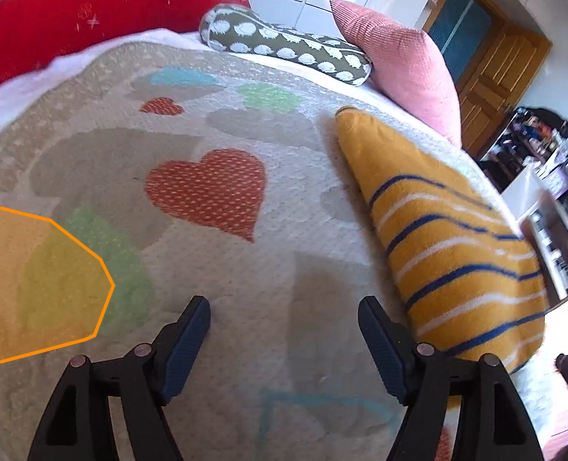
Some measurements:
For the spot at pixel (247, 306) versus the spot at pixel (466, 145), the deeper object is the spot at pixel (466, 145).
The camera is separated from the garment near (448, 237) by 13.3 centimeters.
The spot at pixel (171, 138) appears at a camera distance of 18.9 centimeters.
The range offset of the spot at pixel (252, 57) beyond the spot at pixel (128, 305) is 30.7 centimeters.
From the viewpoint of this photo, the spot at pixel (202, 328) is 10.2 centimeters away.
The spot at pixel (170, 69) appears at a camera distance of 27.2 centimeters.
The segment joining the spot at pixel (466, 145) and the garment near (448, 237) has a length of 275.8 centimeters.
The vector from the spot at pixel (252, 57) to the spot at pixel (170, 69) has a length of 21.1 centimeters.
